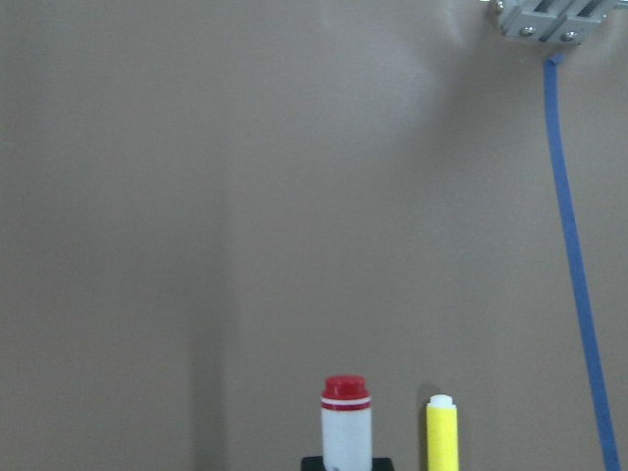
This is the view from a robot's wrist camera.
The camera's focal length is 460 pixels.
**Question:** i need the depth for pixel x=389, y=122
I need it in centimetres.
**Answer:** Somewhere near 29.4 centimetres.

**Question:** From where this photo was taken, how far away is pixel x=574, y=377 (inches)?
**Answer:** I'd estimate 10.6 inches.

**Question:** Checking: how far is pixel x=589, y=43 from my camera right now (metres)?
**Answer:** Maybe 0.333 metres.

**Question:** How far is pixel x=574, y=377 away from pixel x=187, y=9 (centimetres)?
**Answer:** Straight line: 32.6 centimetres.

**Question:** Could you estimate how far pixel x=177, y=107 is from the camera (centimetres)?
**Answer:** Somewhere near 27.7 centimetres.

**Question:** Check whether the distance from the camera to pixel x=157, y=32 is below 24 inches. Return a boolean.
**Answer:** True

